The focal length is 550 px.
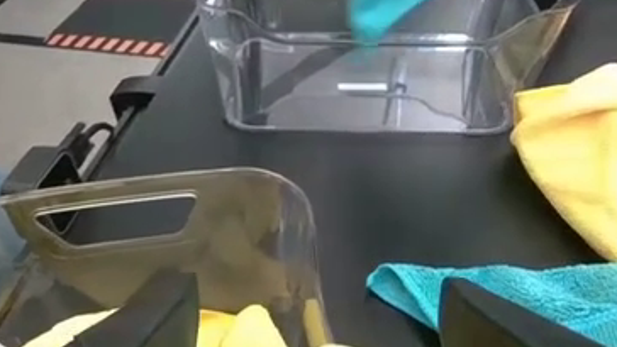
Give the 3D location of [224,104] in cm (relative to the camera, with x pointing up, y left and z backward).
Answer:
(5.4, 6.7, -43.2)

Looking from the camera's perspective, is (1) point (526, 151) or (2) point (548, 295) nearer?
(2) point (548, 295)

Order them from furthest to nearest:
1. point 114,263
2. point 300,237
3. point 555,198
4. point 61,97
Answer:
1. point 61,97
2. point 555,198
3. point 114,263
4. point 300,237

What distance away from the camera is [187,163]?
16.20 inches

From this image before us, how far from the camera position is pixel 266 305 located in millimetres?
292

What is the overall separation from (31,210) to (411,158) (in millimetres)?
274

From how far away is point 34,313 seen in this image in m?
0.299

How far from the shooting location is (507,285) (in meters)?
0.284

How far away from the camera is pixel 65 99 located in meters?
1.858

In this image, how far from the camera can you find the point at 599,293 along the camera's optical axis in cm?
24.5

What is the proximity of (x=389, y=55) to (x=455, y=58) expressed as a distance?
0.045m

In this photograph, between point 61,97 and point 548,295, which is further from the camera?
point 61,97

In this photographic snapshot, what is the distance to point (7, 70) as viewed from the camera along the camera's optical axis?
2.003 m

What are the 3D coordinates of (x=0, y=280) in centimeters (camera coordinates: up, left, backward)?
(-5.4, 15.7, -26.7)

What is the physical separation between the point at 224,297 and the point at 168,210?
104mm

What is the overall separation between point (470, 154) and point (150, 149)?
0.799ft

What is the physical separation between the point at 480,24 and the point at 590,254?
287 millimetres

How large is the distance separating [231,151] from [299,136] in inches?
2.17

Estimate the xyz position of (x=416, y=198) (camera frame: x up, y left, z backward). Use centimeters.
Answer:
(-1.8, -7.4, -38.4)

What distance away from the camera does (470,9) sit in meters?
0.587

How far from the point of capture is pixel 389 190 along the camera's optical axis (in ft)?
1.278

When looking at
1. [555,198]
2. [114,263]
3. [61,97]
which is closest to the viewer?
[114,263]

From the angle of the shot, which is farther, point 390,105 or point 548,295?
point 390,105
